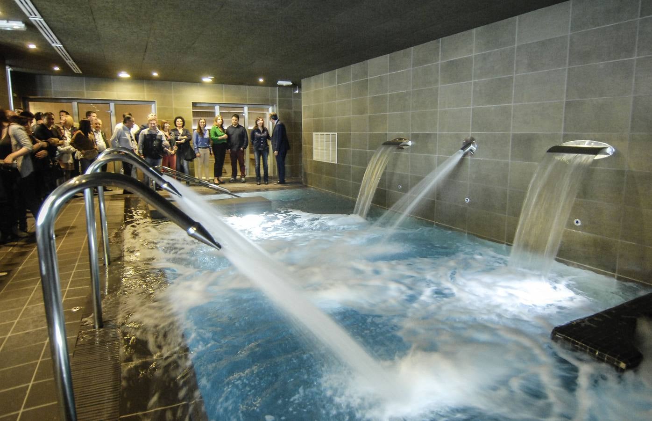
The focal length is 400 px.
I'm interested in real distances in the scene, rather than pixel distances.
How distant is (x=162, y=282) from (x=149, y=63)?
6.26 m

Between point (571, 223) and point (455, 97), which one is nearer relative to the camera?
point (571, 223)

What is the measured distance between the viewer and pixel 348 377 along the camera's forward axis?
243 cm

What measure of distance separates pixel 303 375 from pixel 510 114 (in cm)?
403

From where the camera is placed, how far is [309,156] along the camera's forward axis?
1057 cm

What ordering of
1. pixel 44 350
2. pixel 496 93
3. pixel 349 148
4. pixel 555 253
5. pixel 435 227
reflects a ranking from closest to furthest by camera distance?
pixel 44 350
pixel 555 253
pixel 496 93
pixel 435 227
pixel 349 148

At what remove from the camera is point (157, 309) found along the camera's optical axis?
9.94 feet

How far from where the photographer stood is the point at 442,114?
5910 millimetres

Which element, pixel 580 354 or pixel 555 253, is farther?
pixel 555 253

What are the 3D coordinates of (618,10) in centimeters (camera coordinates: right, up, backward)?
(272, 186, -375)

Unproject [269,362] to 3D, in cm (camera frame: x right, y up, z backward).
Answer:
(-36, -97, -258)

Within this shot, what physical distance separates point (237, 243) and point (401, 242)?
2.13 metres

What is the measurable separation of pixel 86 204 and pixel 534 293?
367 centimetres

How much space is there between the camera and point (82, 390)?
1.85 meters

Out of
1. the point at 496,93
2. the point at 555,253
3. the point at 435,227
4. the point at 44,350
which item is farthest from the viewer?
the point at 435,227

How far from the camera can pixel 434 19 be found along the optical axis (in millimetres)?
4918

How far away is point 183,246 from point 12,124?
2512mm

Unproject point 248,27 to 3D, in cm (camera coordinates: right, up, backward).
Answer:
(-103, 243, -535)

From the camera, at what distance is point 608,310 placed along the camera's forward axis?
2914 millimetres

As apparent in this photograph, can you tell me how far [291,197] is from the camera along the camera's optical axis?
9094 mm

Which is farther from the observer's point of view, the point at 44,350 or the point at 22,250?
the point at 22,250

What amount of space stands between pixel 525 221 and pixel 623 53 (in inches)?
73.6

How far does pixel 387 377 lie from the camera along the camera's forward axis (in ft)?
8.01
